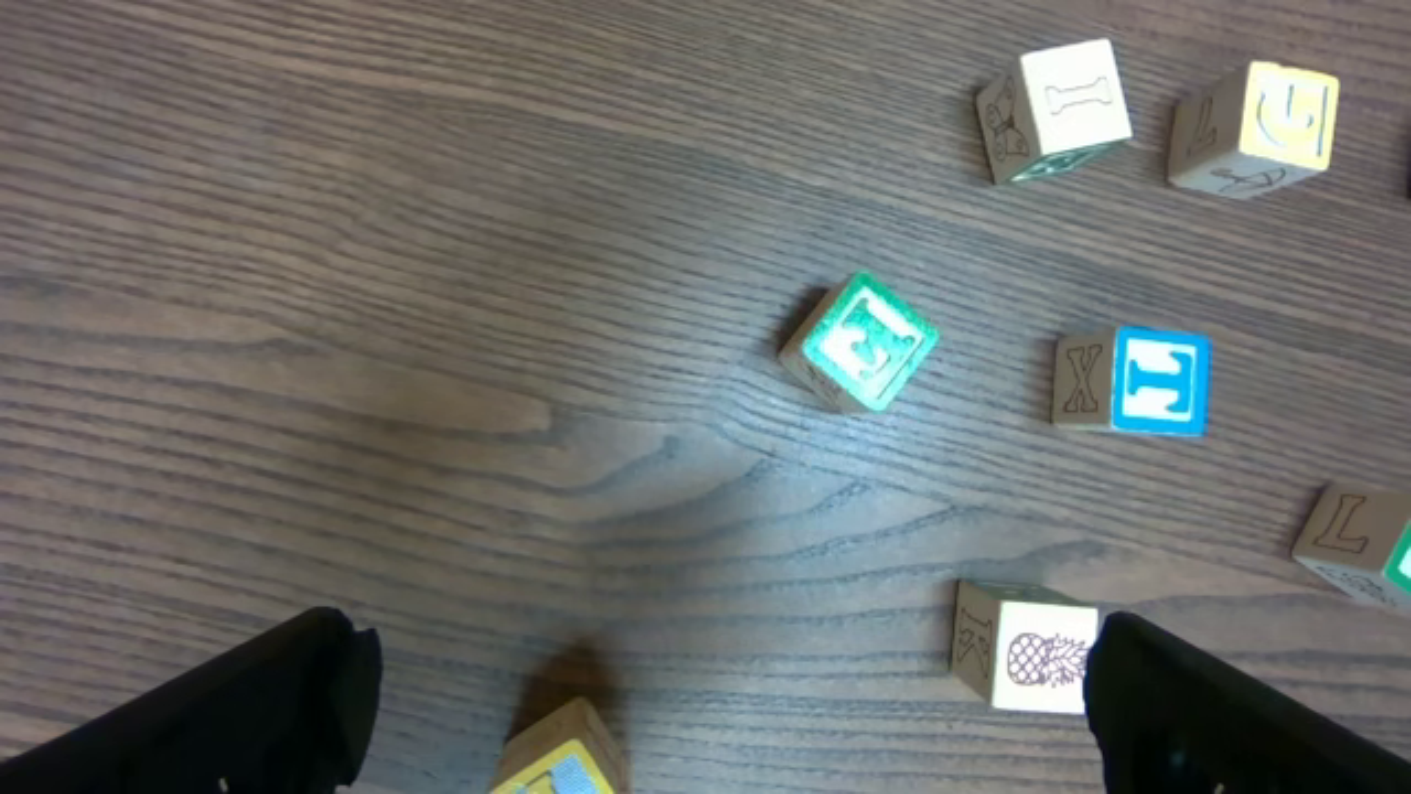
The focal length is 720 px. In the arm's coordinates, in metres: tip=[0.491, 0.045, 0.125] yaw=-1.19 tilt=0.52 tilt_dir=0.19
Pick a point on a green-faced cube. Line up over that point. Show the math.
Green-faced cube: at (865, 340)
Where the gripper would land: (659, 530)
Error right in the image ≈ 0.056 m
Error up in the image ≈ 0.056 m
Image right, in the arm's axes = (cos(yaw), sin(yaw)) = (cos(-1.19), sin(-1.19)) = (0.372, -0.928)
Image up, in the arm's axes = (-sin(yaw), cos(yaw)) = (0.928, 0.372)
Move = error right × image right + error up × image up = 0.056 × (0.372, -0.928) + 0.056 × (0.928, 0.372) = (0.073, -0.031) m
Target = tip + move = (0.491, 0.045) + (0.073, -0.031) = (0.564, 0.014) m
Distance to move = √(0.073² + (-0.031)²) = 0.079 m
Lined up before the move (within 0.02 m)? 0.079 ≥ 0.02, so no
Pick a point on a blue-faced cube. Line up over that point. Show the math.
Blue-faced cube: at (1129, 371)
Where the gripper would land: (659, 530)
Error right in the image ≈ 0.135 m
Error up in the image ≈ 0.049 m
Image right, in the arm's axes = (cos(yaw), sin(yaw)) = (cos(-1.19), sin(-1.19)) = (0.372, -0.928)
Image up, in the arm's axes = (-sin(yaw), cos(yaw)) = (0.928, 0.372)
Move = error right × image right + error up × image up = 0.135 × (0.372, -0.928) + 0.049 × (0.928, 0.372) = (0.096, -0.107) m
Target = tip + move = (0.491, 0.045) + (0.096, -0.107) = (0.587, -0.062) m
Distance to move = √(0.096² + (-0.107)²) = 0.144 m
Lined up before the move (within 0.02 m)? 0.144 ≥ 0.02, so no
